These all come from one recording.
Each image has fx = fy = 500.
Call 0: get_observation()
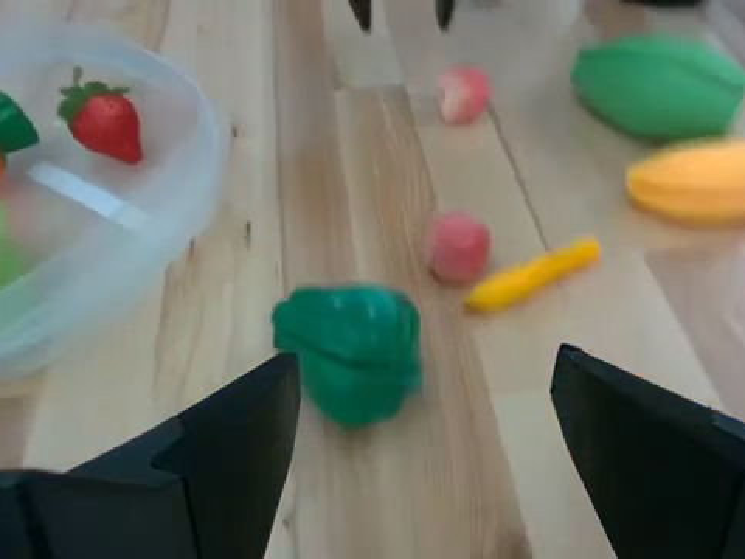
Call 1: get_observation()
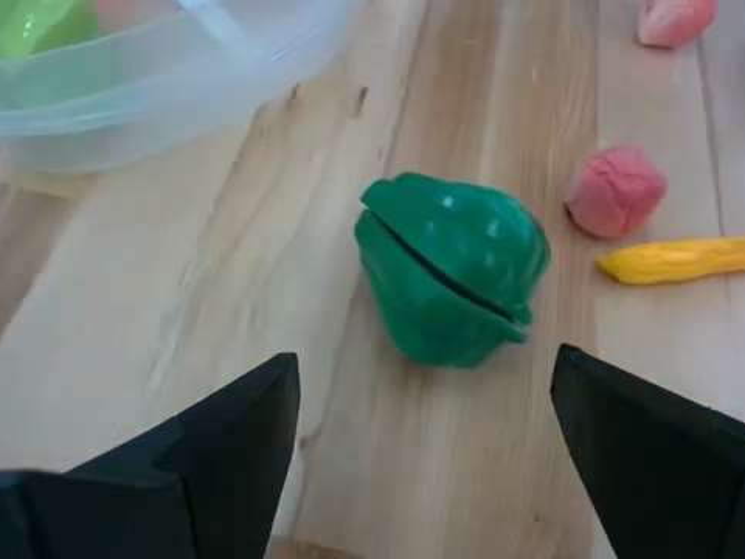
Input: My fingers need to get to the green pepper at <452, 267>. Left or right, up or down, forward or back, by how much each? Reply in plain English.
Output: In the tool frame, the green pepper at <452, 267> is offset from the fingertips by 0.8 centimetres to the right, 1.9 centimetres up and 1.7 centimetres forward.
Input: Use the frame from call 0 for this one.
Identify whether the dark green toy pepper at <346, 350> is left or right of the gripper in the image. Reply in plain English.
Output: The lateral correction needed for the dark green toy pepper at <346, 350> is to the left.
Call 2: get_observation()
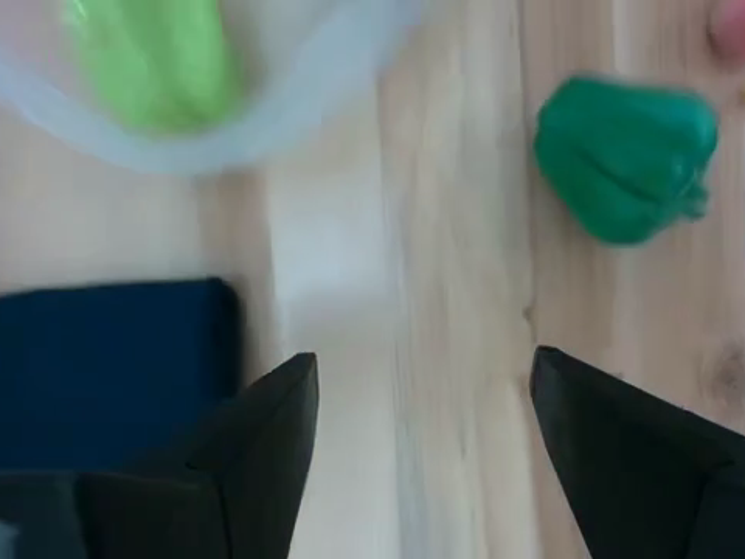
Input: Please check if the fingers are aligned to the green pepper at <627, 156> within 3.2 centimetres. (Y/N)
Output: N
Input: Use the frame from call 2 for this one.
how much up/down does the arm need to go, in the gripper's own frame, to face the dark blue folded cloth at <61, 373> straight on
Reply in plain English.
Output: The vertical component of the dark blue folded cloth at <61, 373>'s offset from the gripper axis, in the wrist image, is 3.8 centimetres down.
